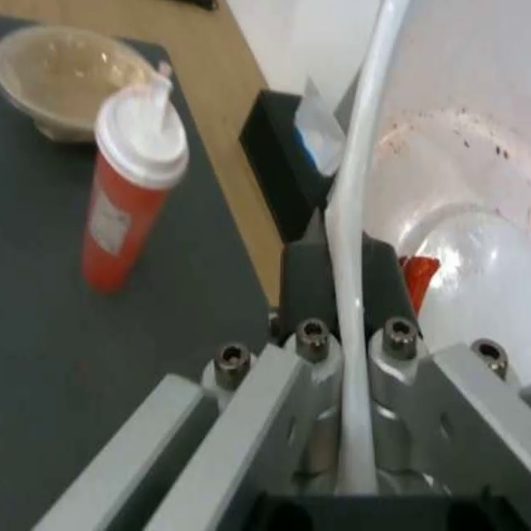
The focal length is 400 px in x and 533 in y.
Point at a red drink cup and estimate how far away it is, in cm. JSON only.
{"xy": [141, 139], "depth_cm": 38.5}
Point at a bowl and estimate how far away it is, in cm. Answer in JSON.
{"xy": [55, 73], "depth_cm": 56.2}
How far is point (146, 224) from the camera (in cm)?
43.1
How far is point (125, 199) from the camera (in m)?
0.392
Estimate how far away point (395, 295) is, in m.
0.109
